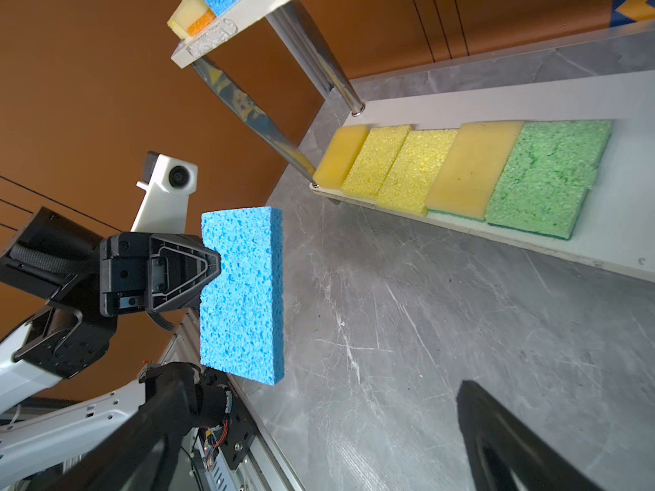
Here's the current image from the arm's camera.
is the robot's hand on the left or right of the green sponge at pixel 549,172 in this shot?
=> Left
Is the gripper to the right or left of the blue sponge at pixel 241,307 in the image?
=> Right
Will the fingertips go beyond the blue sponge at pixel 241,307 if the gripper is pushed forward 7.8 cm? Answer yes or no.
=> No
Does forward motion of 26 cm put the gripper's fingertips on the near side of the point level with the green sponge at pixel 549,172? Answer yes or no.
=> No
